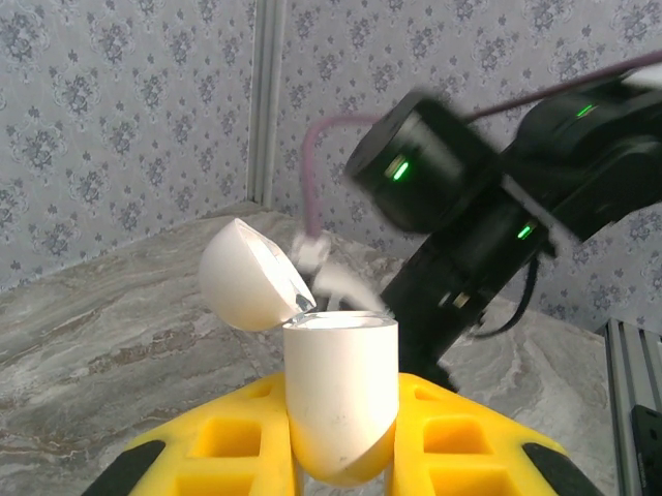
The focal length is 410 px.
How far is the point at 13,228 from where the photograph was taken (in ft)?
1.70

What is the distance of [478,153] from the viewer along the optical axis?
22.2 centimetres

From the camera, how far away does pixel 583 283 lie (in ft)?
2.21

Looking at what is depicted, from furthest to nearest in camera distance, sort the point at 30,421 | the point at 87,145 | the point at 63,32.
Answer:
1. the point at 87,145
2. the point at 63,32
3. the point at 30,421

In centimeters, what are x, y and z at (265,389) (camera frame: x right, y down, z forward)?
(-1.4, 2.8, 8.1)

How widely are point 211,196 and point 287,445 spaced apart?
32.05 inches

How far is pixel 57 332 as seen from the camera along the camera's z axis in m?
0.46

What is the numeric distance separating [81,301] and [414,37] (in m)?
0.64

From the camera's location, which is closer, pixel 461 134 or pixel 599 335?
pixel 461 134

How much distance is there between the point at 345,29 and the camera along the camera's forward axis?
723 millimetres

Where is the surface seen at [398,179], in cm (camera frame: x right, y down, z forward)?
(3.3, -3.7, 21.7)

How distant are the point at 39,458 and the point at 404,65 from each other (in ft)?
2.33

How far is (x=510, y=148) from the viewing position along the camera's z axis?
10.33 inches

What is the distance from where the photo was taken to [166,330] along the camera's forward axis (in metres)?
0.49

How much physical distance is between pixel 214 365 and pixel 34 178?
1.131ft

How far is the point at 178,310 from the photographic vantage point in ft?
1.73

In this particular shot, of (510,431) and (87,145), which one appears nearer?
(510,431)

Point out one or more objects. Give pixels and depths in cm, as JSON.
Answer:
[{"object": "open white charging case", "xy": [340, 378], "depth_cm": 6.5}]
